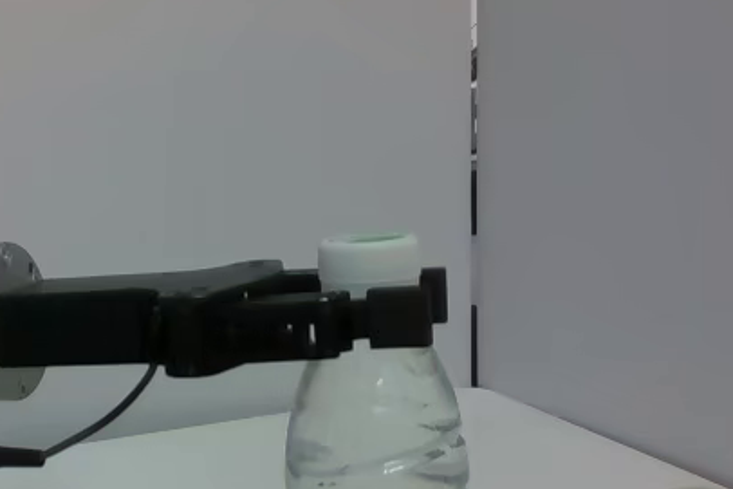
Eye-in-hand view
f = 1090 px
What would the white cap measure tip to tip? 3.0 centimetres
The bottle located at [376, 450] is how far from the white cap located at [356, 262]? 5.8 centimetres
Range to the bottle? 33.7 centimetres
